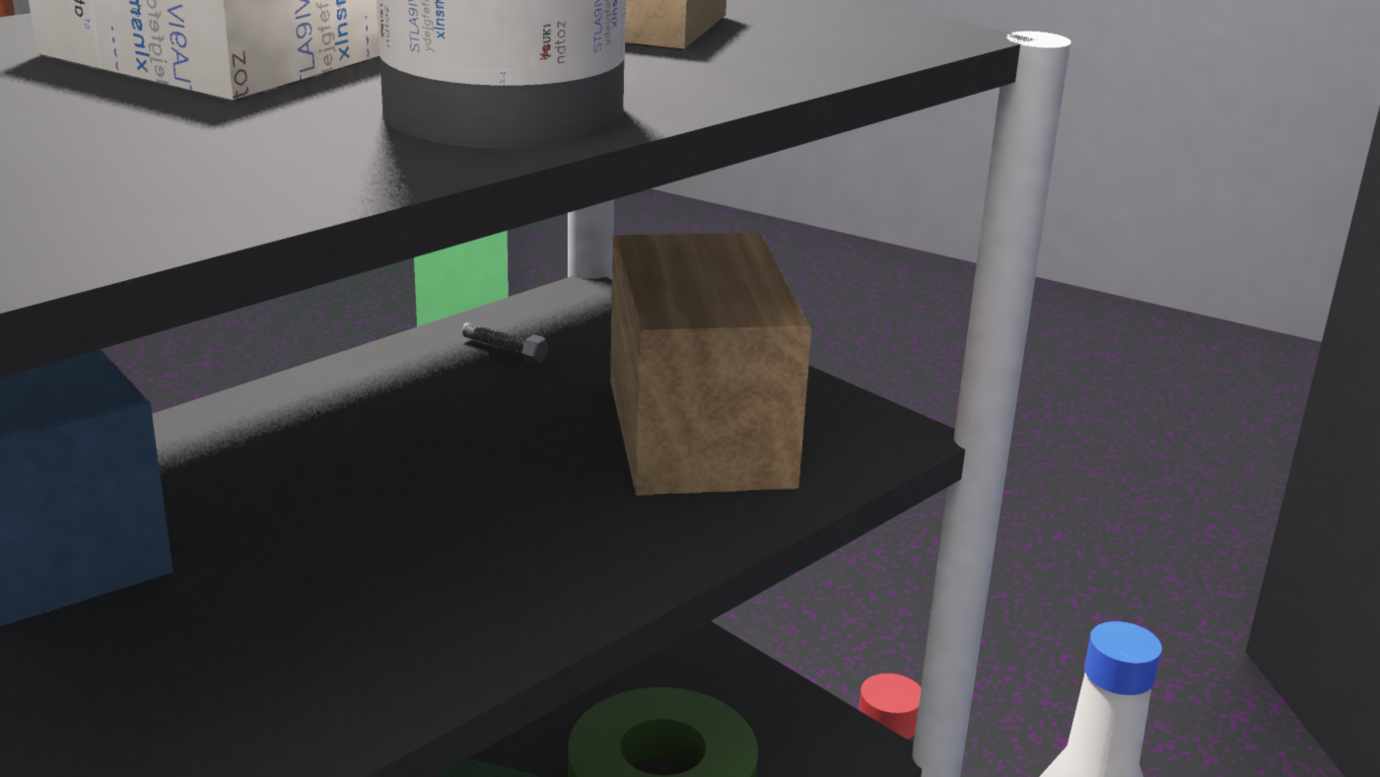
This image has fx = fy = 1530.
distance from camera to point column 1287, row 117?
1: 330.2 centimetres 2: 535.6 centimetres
1

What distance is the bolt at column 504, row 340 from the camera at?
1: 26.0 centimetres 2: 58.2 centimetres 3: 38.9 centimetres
2

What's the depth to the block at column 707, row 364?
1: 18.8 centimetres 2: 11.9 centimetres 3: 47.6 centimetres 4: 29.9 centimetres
3

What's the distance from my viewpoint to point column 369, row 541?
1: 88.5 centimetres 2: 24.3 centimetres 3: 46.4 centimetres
3

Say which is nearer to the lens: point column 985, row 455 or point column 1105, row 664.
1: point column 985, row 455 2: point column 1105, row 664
1

